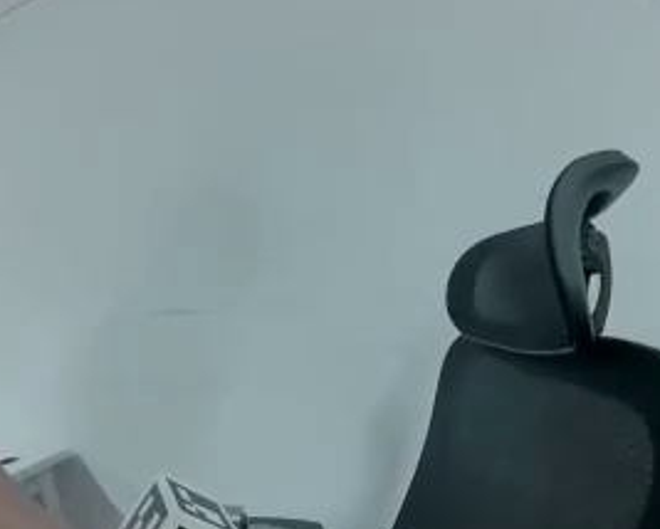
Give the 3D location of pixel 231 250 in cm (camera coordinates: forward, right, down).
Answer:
(78.7, -20.0, -3.2)

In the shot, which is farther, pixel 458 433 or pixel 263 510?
pixel 263 510

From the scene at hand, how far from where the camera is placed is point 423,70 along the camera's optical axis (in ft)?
2.655

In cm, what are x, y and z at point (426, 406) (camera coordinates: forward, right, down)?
(69.4, 19.3, 27.7)

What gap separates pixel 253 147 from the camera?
816 mm

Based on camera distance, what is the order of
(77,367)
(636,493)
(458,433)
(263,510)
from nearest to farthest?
(636,493), (458,433), (263,510), (77,367)

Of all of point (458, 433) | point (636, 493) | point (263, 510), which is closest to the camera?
point (636, 493)

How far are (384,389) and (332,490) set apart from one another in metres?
0.250

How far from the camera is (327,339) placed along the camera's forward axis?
73.8 cm

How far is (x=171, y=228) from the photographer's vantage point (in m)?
0.810

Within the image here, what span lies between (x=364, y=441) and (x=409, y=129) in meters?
0.647

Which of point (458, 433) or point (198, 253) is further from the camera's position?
point (198, 253)

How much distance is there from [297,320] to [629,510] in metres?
0.660

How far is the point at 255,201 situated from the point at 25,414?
0.789 meters

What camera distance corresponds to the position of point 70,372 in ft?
2.600

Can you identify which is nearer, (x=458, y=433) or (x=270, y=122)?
(x=458, y=433)

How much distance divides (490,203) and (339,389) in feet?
1.597

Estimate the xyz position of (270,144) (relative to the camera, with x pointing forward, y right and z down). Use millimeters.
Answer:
(813, -122, -249)

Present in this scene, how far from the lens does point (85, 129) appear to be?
2.881 ft

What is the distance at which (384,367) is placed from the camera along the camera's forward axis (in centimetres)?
71.7

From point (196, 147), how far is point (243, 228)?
0.711ft

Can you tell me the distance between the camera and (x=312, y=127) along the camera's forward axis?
2.657 feet

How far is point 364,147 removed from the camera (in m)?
0.793
